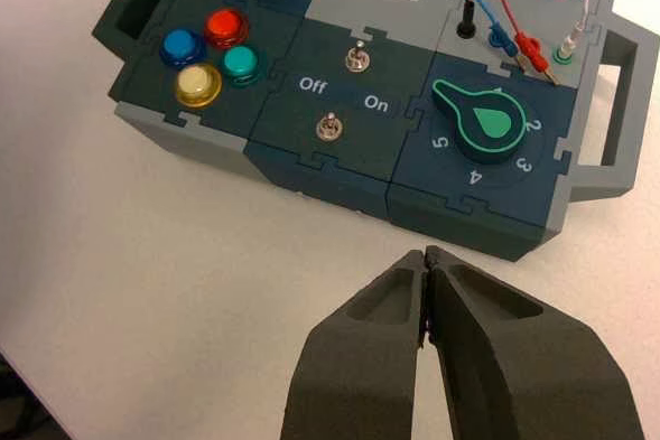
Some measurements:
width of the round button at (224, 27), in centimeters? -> 2.8 centimeters
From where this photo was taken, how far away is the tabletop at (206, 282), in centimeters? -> 37.2 centimeters
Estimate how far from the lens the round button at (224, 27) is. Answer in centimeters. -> 32.8 centimeters
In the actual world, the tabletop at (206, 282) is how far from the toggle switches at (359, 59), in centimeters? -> 20.9 centimeters
